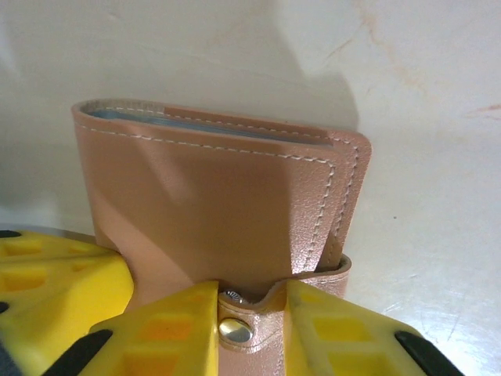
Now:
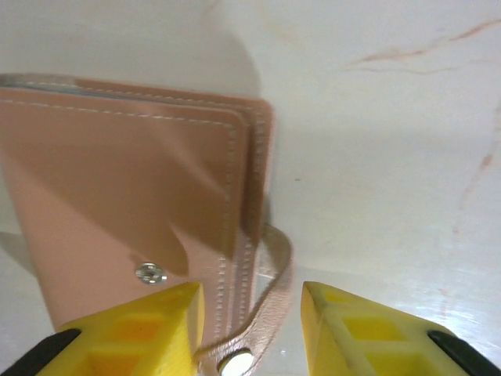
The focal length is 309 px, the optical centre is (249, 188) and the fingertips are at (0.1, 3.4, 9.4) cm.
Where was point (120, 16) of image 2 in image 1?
[239, 51]
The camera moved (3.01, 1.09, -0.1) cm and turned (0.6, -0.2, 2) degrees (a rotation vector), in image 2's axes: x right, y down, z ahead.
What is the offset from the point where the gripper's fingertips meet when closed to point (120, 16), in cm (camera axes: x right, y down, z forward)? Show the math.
In image 1: (239, 51)
Lens distortion: small
Without the rotation = (239, 51) rotated by (-0.6, 0.2, -2) degrees = (235, 55)
Disparity in x = 235 - 120 = 115 px
Pixels from centre = 235 - 249 = -14 px
Depth = (focal length · move right - pixels from centre · move ahead) / disparity = (309 · 3.01 - (-14) · (-0.1)) / 115 = (930.09 - 1.4) / 115 = 928.69 / 115 = 8.1 cm
Right of the camera = (x - centre x) · depth / focal length = (120 - 249) · 8.1 / 309 = -3.4 cm
Down from the camera = (y - centre y) · depth / focal length = (16 - 188) · 8.1 / 309 = -4.5 cm
From the fingertips = (right, down, depth) - fingertips = (-3.4, -4.5, 8.1) - (0.1, 3.4, 9.4) = (-3.5, -7.9, -1.3) cm
Between the fingers? no
